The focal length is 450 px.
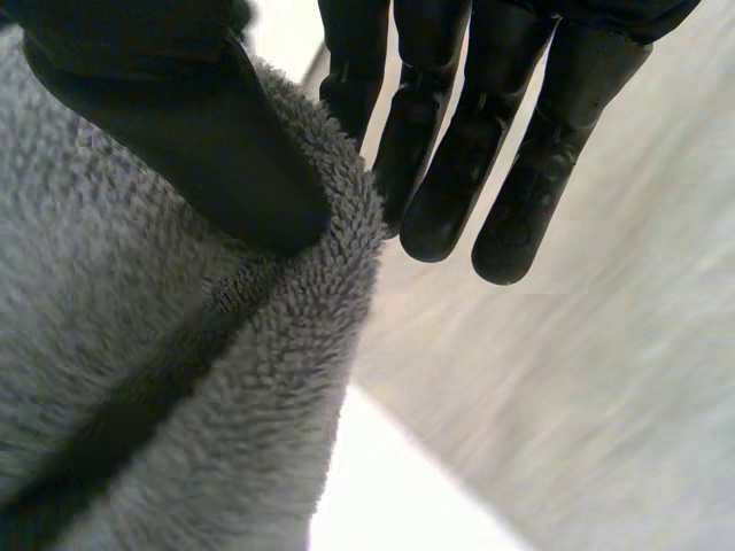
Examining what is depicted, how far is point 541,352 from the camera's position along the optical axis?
0.513 metres

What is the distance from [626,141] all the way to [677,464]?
336 millimetres

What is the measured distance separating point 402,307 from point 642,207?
308 mm

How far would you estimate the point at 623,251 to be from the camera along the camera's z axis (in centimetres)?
48.3

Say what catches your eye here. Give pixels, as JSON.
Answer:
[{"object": "towel", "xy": [137, 379]}]

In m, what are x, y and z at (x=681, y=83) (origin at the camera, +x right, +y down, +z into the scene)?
(0.339, -0.201, 0.478)

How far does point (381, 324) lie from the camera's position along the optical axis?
2.100ft

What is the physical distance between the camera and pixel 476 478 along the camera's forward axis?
1.735 feet

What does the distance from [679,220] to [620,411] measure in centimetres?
20.4

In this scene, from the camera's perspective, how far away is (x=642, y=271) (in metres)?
0.469

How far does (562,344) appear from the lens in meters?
0.503

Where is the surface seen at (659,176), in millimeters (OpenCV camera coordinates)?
(314, -101, 475)

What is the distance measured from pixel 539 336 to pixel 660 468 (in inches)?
6.59

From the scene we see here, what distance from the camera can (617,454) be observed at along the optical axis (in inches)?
17.91

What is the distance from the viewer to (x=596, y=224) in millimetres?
502
